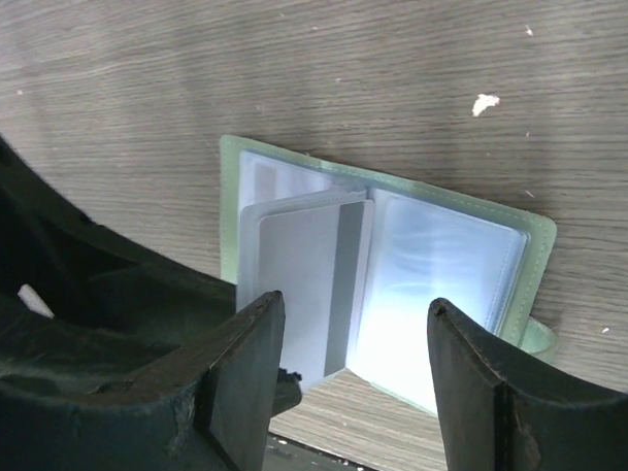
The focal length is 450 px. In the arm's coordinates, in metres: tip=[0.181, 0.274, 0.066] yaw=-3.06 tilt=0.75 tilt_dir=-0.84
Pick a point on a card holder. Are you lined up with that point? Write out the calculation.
Card holder: at (427, 242)
Going straight down, the gripper lands at: (417, 261)
Offset right in the picture ≈ 0.005 m
Offset up in the picture ≈ 0.010 m
Picture right, in the arm's axes = (cos(yaw), sin(yaw)) = (cos(-3.06), sin(-3.06)) = (-0.997, -0.082)
Picture up, in the arm's axes = (-sin(yaw), cos(yaw)) = (0.082, -0.997)
Move = offset right × picture right + offset up × picture up = 0.005 × (-0.997, -0.082) + 0.010 × (0.082, -0.997) = (-0.004, -0.010) m
New position = tip + move = (0.181, 0.274) + (-0.004, -0.010) = (0.177, 0.264) m
Distance to move = √((-0.004)² + (-0.010)²) = 0.011 m
Lined up (within 0.02 m)? 0.011 < 0.02, so yes
